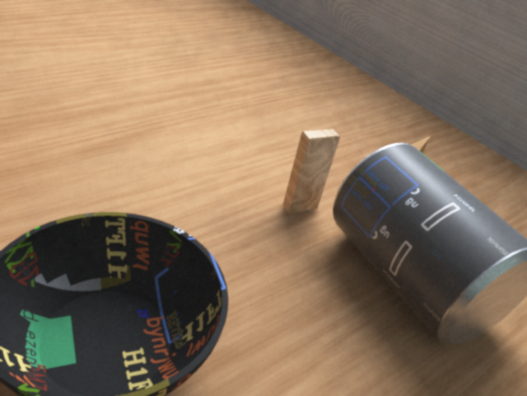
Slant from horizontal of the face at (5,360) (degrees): 57°
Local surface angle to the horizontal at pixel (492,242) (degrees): 16°
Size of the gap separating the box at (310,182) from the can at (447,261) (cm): 2.5 centimeters
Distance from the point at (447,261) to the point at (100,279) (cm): 18.6 centimeters
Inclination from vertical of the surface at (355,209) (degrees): 10°
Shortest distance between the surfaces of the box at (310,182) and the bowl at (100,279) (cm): 10.6 centimeters
